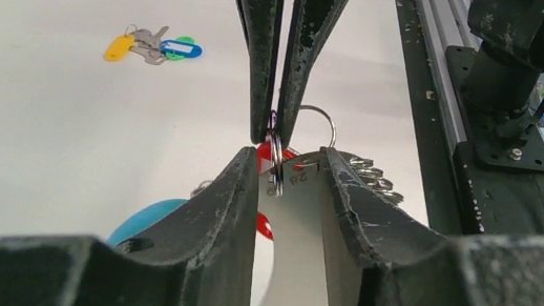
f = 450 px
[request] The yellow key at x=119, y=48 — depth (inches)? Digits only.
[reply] 20.2
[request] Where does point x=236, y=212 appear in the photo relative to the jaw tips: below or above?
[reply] Below
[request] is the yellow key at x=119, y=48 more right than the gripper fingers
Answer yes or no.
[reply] No
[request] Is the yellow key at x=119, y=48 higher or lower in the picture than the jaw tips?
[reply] Higher
